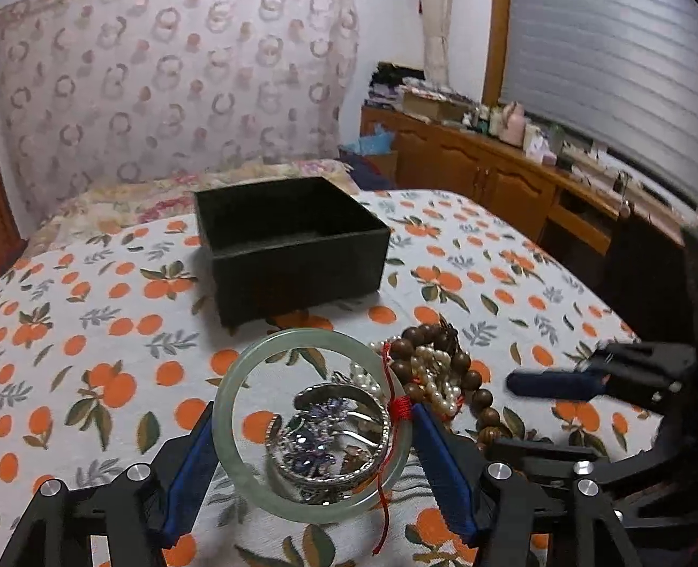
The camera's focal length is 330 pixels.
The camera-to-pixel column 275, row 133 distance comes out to 2.00 metres.
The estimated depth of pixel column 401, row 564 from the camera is 0.11 metres.
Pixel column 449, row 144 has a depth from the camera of 1.61 metres.
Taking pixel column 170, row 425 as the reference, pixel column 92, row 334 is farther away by 0.04 metres.
